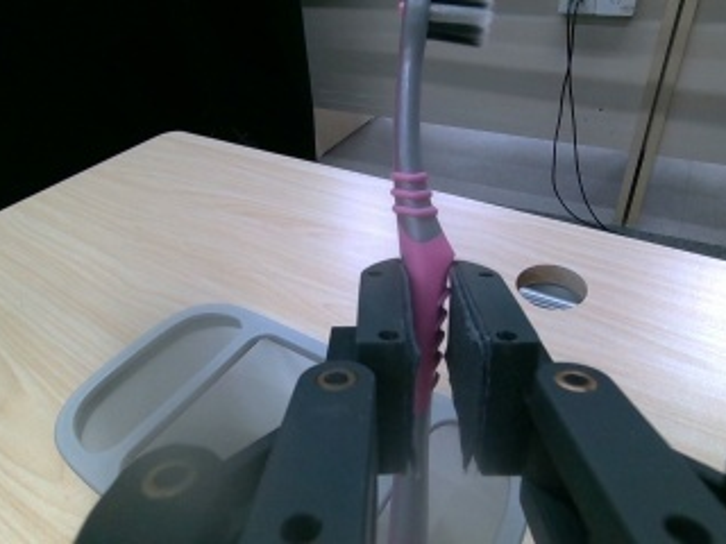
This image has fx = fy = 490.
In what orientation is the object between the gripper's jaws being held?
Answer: Upright
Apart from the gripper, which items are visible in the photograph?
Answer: A pink and grey toothbrush, a grey divided tray, a table with a round hole, and black cables are visible.
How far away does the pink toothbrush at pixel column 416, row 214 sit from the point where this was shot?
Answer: approximately 9.8 cm
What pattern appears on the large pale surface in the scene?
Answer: Light wood grain
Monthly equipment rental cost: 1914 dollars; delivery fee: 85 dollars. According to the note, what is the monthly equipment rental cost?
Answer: 1914 dollars
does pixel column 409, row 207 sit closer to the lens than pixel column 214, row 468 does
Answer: no
